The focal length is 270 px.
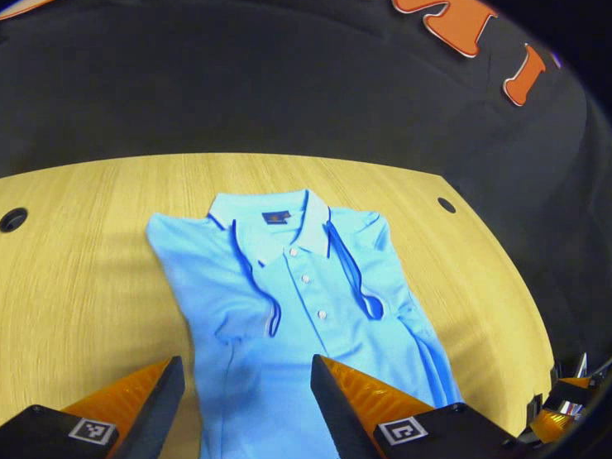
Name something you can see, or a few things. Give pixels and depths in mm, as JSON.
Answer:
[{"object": "light blue shirt", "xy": [290, 343], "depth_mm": 232}]

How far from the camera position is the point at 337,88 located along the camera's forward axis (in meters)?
0.37

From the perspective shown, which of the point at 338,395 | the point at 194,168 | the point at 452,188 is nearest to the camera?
the point at 338,395

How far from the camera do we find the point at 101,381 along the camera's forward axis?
13.9 cm

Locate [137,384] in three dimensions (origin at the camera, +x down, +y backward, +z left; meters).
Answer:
(0.085, -0.087, 0.078)

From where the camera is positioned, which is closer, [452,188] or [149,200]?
[149,200]

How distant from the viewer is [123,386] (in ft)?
0.27

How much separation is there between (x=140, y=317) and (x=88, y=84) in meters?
0.36

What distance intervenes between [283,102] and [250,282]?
0.31 m

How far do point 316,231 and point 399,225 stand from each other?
178 mm

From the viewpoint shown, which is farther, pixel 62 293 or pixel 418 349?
pixel 418 349

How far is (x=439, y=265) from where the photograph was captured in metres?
0.40

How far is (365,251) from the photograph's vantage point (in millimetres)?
345

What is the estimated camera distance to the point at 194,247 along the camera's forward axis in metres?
0.26

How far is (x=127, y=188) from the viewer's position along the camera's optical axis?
322 mm

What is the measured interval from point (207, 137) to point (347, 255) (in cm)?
30.4

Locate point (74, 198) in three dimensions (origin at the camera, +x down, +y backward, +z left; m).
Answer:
(-0.066, -0.277, 0.331)

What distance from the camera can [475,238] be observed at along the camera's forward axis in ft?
1.72
